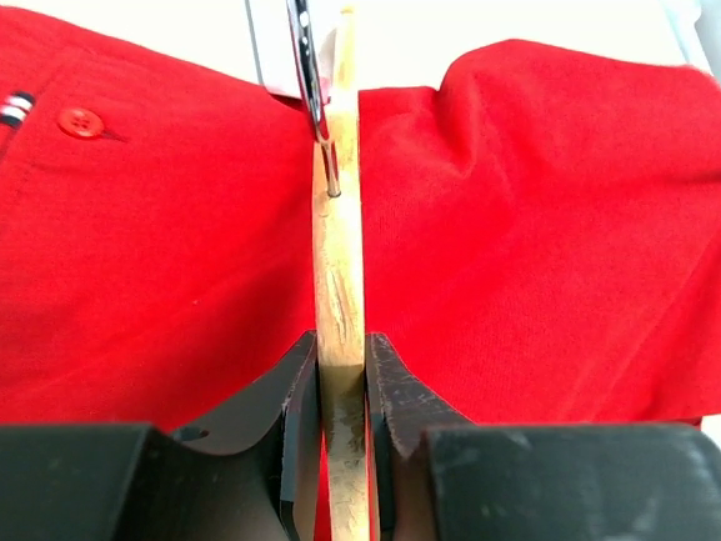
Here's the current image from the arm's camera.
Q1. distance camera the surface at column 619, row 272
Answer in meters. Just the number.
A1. 0.266

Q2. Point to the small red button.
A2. column 80, row 121

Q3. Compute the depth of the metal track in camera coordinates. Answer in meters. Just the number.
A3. Not in this picture

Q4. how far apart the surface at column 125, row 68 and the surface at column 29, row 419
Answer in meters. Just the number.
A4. 0.164

